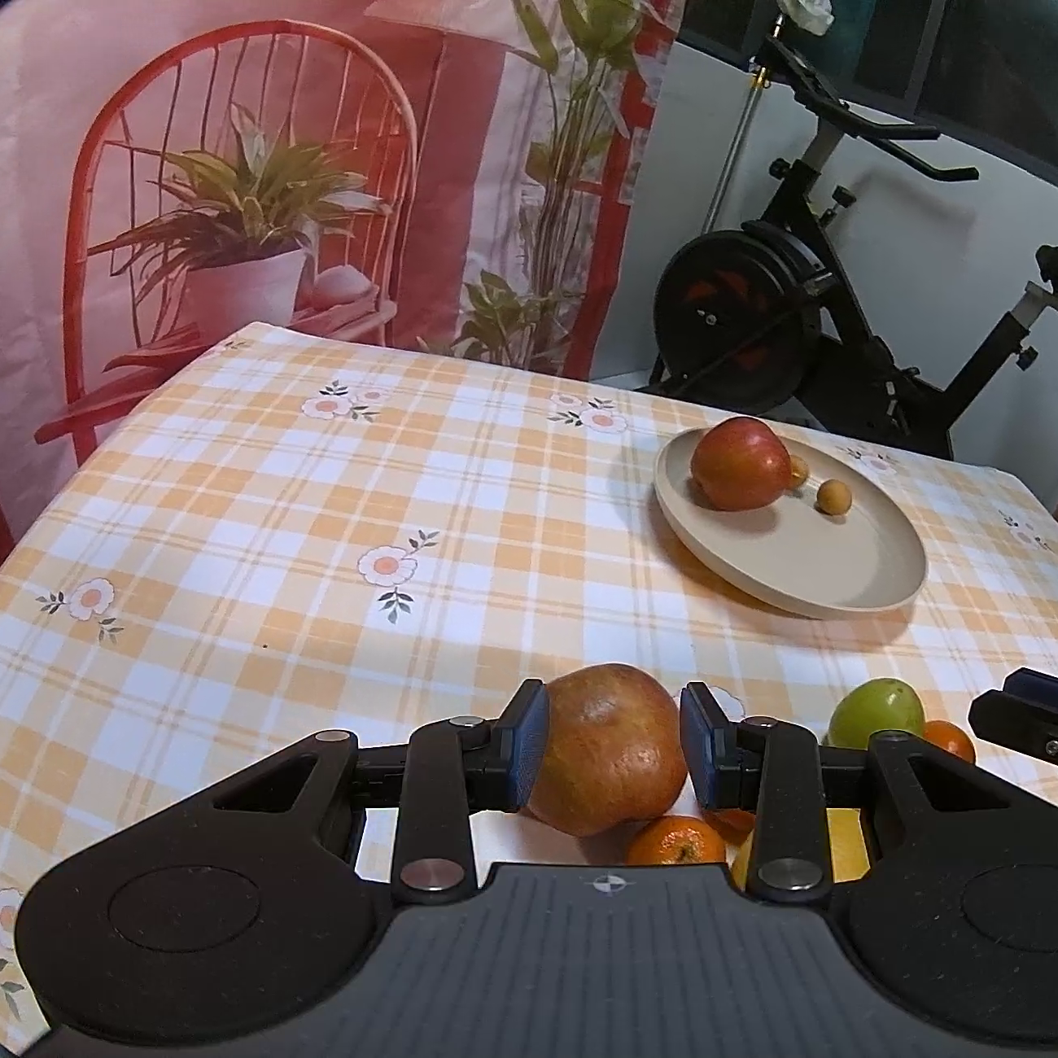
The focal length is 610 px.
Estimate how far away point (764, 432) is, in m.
0.37
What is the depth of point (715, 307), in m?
1.42
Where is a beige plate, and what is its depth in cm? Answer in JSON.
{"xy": [810, 563], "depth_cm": 38.2}
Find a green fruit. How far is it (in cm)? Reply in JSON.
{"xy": [883, 703], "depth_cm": 24.4}
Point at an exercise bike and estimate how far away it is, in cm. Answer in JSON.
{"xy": [743, 299], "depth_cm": 134.9}
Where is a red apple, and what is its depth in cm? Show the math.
Pixel: (738, 461)
Edges: (715, 426), (767, 505)
Size in pixels = sqrt((767 - 715)^2 + (505 - 426)^2) = 95 px
Actual size ≈ 6.1 cm
Depth = focal length * actual size / size in pixels = 610 * 6.1 / 95 = 39.2 cm
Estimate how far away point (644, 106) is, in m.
0.83
